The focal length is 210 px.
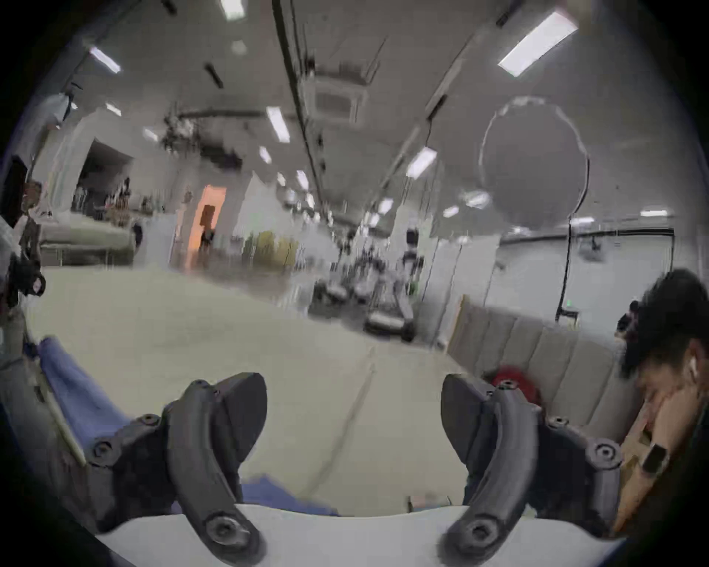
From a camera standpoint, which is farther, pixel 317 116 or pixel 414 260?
pixel 317 116

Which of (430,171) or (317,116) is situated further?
(430,171)

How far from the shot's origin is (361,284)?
5391mm

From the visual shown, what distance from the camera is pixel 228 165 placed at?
5783 millimetres

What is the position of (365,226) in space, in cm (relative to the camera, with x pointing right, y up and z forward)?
(43.5, 241.1, 858.8)

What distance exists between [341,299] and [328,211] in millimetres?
5497

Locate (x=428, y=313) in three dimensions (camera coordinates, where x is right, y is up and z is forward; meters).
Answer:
(1.408, -0.565, 3.791)

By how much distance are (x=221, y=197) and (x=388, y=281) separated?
694.9cm

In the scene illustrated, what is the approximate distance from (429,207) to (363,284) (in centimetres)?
329.9

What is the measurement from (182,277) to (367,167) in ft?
25.409

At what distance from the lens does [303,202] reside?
7.837 meters

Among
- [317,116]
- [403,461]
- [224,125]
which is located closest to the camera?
[403,461]

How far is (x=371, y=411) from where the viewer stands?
0.473 m

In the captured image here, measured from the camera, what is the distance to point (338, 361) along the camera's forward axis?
0.739m

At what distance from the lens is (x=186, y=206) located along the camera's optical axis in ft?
18.770

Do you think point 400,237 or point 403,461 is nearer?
point 403,461

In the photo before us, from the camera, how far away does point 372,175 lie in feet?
25.058

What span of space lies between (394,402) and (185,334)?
0.660 metres

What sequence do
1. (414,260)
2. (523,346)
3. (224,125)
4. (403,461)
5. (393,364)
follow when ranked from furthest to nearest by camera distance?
(224,125) > (414,260) > (393,364) > (523,346) > (403,461)

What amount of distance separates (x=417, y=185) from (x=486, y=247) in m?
4.332

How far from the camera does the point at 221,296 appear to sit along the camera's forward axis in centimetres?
99.1

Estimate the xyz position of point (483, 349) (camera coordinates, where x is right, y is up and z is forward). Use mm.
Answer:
(611, -314, 845)

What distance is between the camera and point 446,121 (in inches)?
151.76
